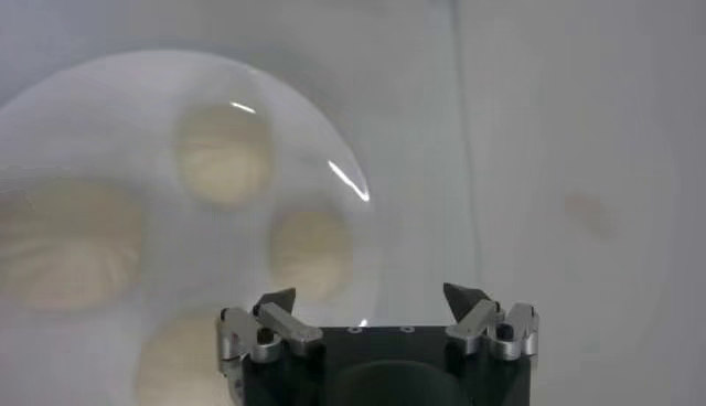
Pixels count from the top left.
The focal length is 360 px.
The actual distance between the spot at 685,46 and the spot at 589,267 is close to 9.4 in.
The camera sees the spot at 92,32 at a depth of 10.4 in.
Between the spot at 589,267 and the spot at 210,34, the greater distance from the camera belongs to the spot at 589,267.
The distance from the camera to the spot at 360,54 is 16.7 in.
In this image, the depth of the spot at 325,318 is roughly 13.7 in.
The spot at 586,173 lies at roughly 16.3 in from the camera.
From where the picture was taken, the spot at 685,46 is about 13.9 in away.
